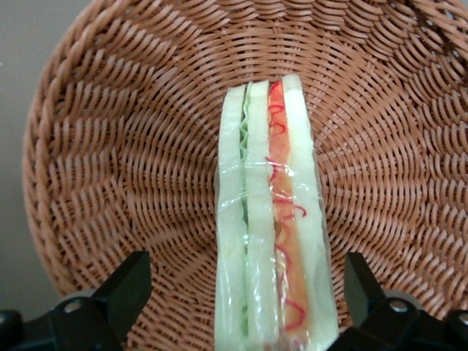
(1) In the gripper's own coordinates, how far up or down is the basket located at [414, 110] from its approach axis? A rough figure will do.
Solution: Up 0.07 m.
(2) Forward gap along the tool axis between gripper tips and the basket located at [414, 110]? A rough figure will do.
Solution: 0.07 m.
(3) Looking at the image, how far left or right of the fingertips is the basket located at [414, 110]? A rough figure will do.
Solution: Right 0.11 m.
